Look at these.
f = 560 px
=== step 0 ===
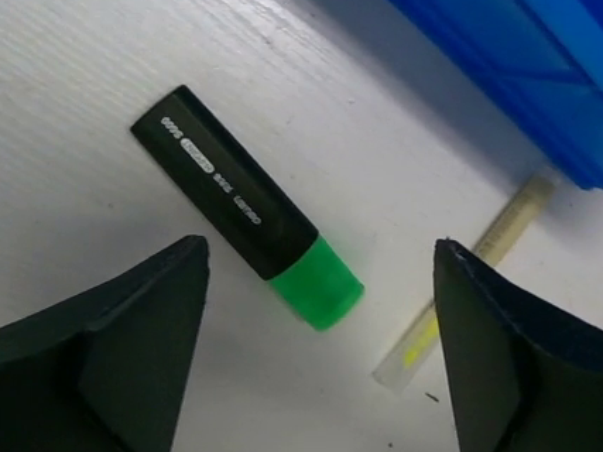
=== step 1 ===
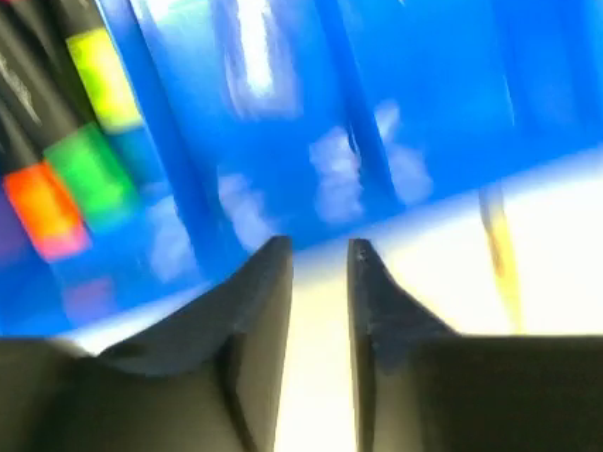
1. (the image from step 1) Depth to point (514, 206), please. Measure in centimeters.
29.7
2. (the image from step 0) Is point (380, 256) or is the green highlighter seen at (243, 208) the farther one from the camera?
point (380, 256)
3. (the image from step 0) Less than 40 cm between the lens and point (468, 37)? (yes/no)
yes
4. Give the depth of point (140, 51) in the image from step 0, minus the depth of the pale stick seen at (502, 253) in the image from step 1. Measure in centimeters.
-11.7
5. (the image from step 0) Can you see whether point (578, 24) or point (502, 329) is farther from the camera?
point (578, 24)
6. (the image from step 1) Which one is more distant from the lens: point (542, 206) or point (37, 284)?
point (542, 206)
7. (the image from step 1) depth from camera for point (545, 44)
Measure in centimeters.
22.2
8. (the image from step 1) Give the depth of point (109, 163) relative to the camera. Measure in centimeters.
25.0
